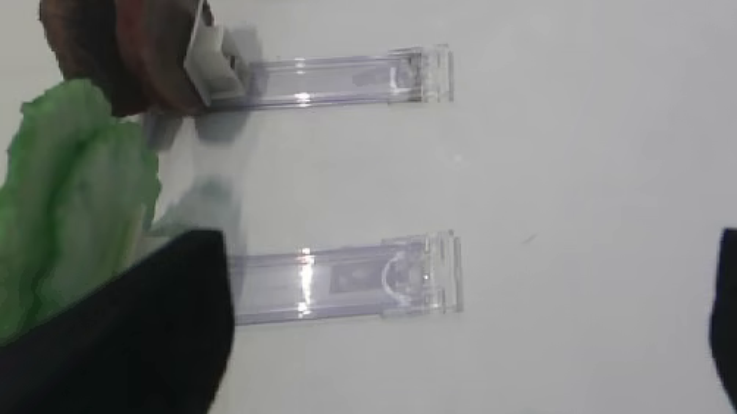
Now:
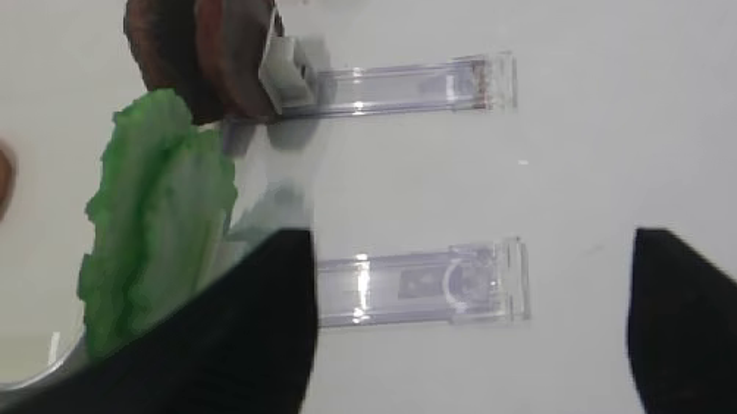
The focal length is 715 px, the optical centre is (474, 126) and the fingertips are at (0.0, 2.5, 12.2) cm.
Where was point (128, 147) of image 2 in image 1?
[38, 139]
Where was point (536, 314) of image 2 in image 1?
[468, 307]
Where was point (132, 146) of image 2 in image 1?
[42, 138]
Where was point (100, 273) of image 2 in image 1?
[5, 270]
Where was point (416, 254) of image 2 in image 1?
[347, 248]
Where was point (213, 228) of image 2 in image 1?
[133, 223]
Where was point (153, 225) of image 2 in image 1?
[65, 220]
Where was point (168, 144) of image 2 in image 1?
[82, 136]
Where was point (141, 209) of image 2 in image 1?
[52, 203]
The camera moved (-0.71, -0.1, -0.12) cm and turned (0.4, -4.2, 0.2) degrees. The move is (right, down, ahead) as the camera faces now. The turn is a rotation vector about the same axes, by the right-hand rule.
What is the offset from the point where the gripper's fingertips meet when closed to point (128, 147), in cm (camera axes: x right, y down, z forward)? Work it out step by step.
Same point in image 1: (38, 139)
Lens distortion: small
With the camera's turn undone = (38, 139) rotated by (-0.4, 4.2, -0.2) degrees = (107, 145)
Parallax in x = 107 − 128 = -21 px
Pixels from centre = 107 − 474 = -367 px
Depth = (focal length × move right − pixels from centre × move ahead) ÷ parallax = (715 × (-0.71) − (-367) × (-0.12)) ÷ (-21) = (-507.65 − 44.04) ÷ (-21) = -551.69 ÷ (-21) = 26.3 cm
Right of the camera = (x − centre x) × depth ÷ focal length = (128 − 474) × 26.3 ÷ 715 = -12.7 cm
Down from the camera = (y − centre y) × depth ÷ focal length = (147 − 126) × 26.3 ÷ 715 = 0.8 cm
Offset = (right, down, depth) − fingertips = (-12.7, 0.8, 26.3) − (0.0, 2.5, 12.2) = (-12.7, -1.7, 14.1) cm
Would the fingertips close on that exact spot? no
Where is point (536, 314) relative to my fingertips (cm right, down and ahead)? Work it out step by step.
Same point in image 1: (468, 307)
Lens distortion: small
With the camera's turn undone = (468, 307) rotated by (-0.4, 4.2, -0.2) degrees = (521, 313)
Parallax in x = 521 − 536 = -15 px
Pixels from centre = 521 − 474 = 47 px
Depth = (focal length × move right − pixels from centre × move ahead) ÷ parallax = (715 × (-0.71) − 47 × (-0.12)) ÷ (-15) = (-507.65 − (-5.64)) ÷ (-15) = -502.01 ÷ (-15) = 33.5 cm
Right of the camera = (x − centre x) × depth ÷ focal length = (536 − 474) × 33.5 ÷ 715 = 2.9 cm
Down from the camera = (y − centre y) × depth ÷ focal length = (314 − 126) × 33.5 ÷ 715 = 8.8 cm
Offset = (right, down, depth) − fingertips = (2.9, 8.8, 33.5) − (0.0, 2.5, 12.2) = (2.9, 6.3, 21.3) cm
Would the fingertips close on that exact spot? no
